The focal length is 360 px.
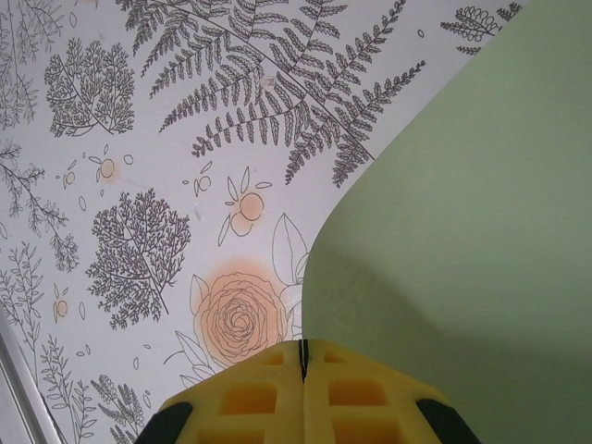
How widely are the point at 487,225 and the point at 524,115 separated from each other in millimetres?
34

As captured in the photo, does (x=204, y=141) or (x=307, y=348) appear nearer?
(x=307, y=348)

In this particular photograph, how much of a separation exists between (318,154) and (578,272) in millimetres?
85

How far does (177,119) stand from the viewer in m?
0.156

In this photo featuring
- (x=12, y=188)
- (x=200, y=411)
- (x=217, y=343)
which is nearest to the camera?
(x=200, y=411)

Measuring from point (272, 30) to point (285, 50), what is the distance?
0.43 inches

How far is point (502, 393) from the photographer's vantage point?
0.103m

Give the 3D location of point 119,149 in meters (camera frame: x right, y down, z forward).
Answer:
(-0.084, -0.034, 0.168)

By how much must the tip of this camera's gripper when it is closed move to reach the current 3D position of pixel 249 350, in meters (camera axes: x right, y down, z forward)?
(-0.020, 0.012, 0.041)

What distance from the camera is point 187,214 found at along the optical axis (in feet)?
0.493

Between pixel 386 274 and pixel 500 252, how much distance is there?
0.034 metres

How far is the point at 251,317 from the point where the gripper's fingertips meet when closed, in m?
0.046

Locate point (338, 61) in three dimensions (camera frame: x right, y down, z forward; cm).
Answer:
(1.4, -5.8, 13.0)

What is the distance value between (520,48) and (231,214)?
0.110m

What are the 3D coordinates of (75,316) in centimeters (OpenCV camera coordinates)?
(-10.7, 4.5, 17.1)

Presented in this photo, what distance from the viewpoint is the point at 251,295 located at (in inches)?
5.35

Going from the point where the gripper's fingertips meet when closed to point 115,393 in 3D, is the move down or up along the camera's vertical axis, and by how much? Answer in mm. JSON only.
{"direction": "down", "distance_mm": 40}

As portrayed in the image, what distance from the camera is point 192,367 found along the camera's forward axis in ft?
0.470

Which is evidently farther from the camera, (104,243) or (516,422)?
(104,243)

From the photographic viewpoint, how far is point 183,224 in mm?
150

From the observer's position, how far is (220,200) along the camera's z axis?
144 mm

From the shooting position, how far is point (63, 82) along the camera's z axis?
0.188 meters

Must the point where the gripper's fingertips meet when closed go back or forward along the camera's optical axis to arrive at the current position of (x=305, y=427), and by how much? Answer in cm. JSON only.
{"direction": "back", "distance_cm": 3.6}

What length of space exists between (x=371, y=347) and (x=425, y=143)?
6.6 cm

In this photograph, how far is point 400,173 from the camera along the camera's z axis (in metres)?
0.115

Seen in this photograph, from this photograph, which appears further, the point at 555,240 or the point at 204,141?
the point at 204,141

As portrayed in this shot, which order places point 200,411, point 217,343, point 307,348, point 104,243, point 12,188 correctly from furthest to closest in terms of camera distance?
point 12,188
point 104,243
point 217,343
point 307,348
point 200,411
